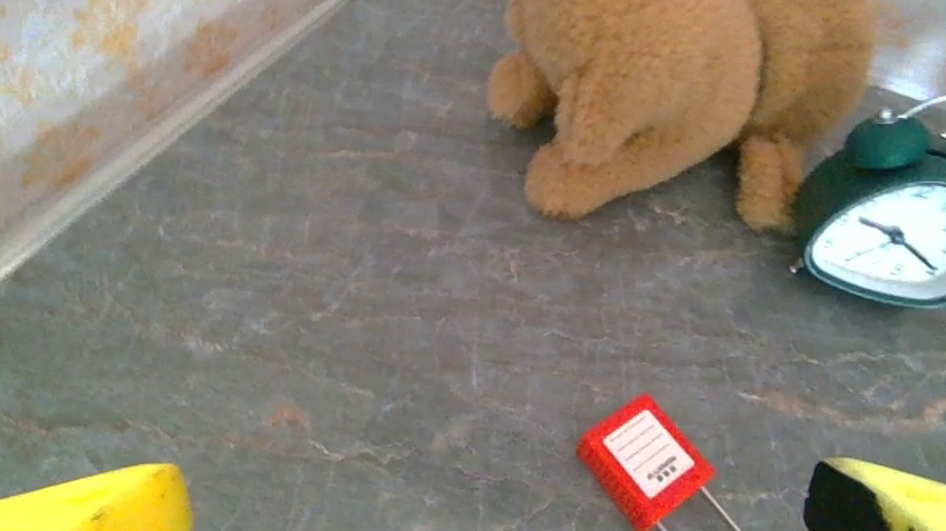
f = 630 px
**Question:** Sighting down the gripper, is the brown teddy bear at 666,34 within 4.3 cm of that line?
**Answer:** no

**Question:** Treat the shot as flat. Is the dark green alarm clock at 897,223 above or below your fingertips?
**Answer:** above

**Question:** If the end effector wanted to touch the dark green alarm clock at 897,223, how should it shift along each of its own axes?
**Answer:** right: 20.4 cm, then down: 4.6 cm, then forward: 22.6 cm

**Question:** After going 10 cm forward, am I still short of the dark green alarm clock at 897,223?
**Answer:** yes

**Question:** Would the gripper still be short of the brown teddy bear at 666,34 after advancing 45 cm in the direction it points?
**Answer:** no

